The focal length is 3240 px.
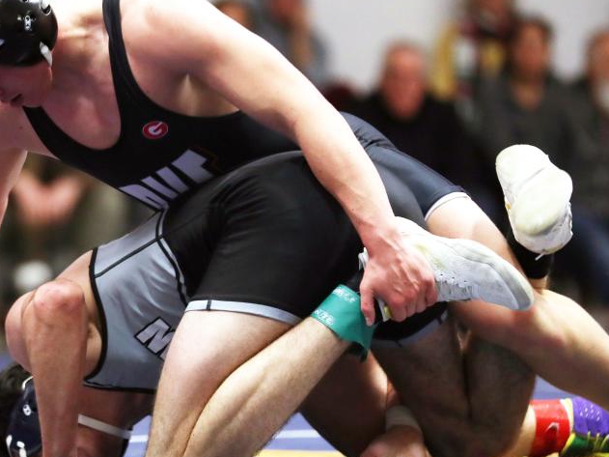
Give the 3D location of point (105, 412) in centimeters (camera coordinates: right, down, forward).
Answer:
(-43, 40, 701)

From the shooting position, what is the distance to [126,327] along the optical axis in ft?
22.2

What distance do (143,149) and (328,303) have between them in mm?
578

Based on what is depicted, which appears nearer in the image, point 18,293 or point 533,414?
point 533,414

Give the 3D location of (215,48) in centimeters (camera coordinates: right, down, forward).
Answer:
(-17, -34, 616)

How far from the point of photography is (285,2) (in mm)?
17553

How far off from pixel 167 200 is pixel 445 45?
463 inches

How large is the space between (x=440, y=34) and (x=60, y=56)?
12.6 metres

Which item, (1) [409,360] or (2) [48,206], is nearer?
(1) [409,360]

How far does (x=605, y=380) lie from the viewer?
6.53m

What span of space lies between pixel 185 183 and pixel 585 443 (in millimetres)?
1048

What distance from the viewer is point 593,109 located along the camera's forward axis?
17.3 meters

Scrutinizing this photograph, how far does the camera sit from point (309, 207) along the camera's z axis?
20.9ft

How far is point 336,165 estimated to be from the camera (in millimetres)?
6173

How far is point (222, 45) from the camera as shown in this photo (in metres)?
6.15

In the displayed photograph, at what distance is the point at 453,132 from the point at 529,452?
9.45m

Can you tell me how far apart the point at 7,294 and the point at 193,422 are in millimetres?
10456

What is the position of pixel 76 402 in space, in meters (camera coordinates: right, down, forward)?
(-0.45, 0.34, 6.35)

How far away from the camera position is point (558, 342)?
253 inches

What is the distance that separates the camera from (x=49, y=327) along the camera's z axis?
628 centimetres

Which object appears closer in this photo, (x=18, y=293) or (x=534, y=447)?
(x=534, y=447)
